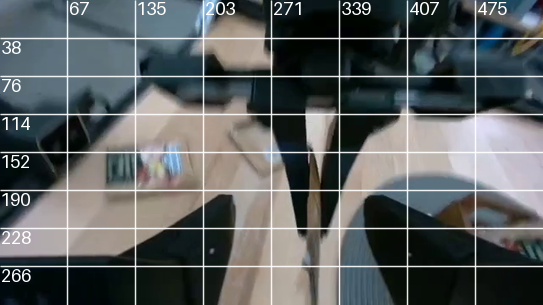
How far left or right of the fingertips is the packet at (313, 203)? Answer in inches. right 0.4 inches
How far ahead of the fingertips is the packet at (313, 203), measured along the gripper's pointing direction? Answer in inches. 1.2 inches
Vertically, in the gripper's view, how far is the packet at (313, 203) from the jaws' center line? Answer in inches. down 0.8 inches
